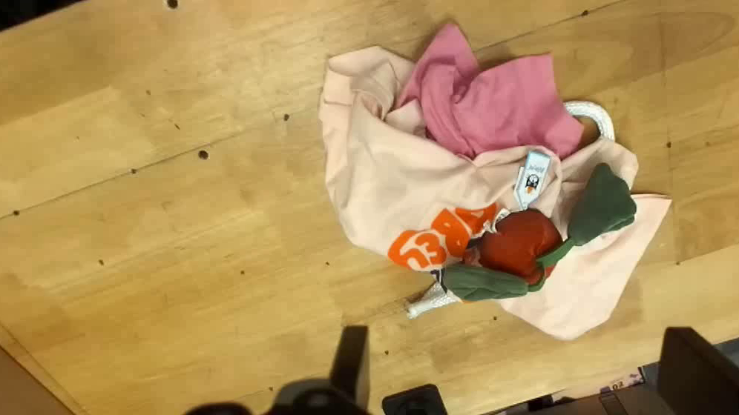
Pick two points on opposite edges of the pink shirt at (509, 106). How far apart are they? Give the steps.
Physical size: about 17.7 cm
Endpoints: (410, 75), (583, 130)
Apparent size = sqrt((583 - 410)^2 + (130 - 75)^2) = 182 px
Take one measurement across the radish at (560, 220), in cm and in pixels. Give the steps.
Physical size: about 19.1 cm
Endpoints: (457, 295), (620, 178)
Apparent size = sqrt((620 - 457)^2 + (295 - 178)^2) = 201 px
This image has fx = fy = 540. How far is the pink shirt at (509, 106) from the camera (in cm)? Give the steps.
Depth = focal length * physical size / apparent size = 540 * 17.7 / 182 = 52.5 cm
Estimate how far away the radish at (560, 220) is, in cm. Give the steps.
Depth = focal length * physical size / apparent size = 540 * 19.1 / 201 = 51.3 cm
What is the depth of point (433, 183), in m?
0.496
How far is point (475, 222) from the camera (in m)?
0.516
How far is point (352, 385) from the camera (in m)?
0.125
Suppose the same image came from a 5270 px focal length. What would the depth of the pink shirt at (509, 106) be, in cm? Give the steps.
Depth = focal length * physical size / apparent size = 5270 * 17.7 / 182 = 512.5 cm
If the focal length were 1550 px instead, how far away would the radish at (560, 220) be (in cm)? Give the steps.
Depth = focal length * physical size / apparent size = 1550 * 19.1 / 201 = 147.3 cm
